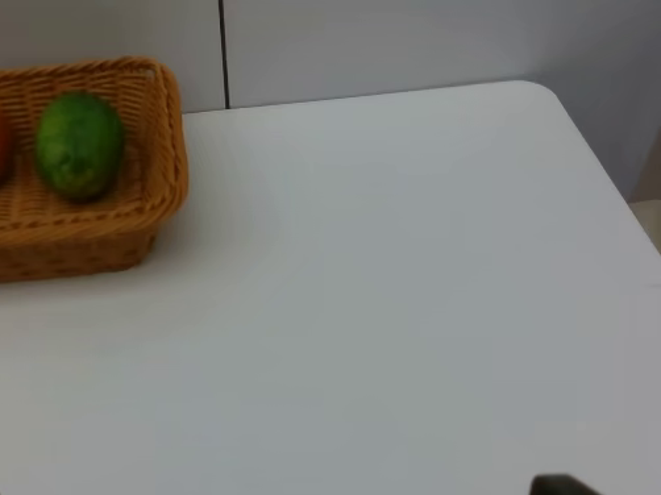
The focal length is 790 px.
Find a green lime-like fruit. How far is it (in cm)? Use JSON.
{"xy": [79, 141], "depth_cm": 48.9}
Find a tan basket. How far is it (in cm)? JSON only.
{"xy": [16, 231], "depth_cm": 44.4}
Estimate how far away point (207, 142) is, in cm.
59.6
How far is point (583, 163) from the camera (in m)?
0.544
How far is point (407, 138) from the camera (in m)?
0.579
